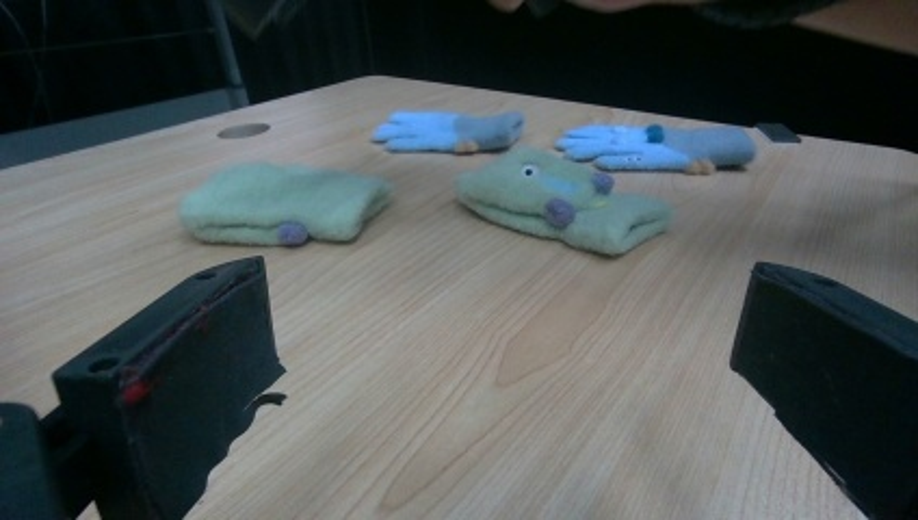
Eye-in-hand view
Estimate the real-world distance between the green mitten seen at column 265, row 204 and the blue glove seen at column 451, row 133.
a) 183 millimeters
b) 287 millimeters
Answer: a
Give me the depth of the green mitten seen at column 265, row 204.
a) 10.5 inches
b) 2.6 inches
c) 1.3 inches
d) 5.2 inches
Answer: a
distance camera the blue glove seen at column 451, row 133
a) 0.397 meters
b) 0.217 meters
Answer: a
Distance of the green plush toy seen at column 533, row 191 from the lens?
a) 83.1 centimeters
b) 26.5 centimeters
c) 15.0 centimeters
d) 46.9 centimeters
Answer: b
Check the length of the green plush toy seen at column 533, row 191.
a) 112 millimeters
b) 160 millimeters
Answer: a
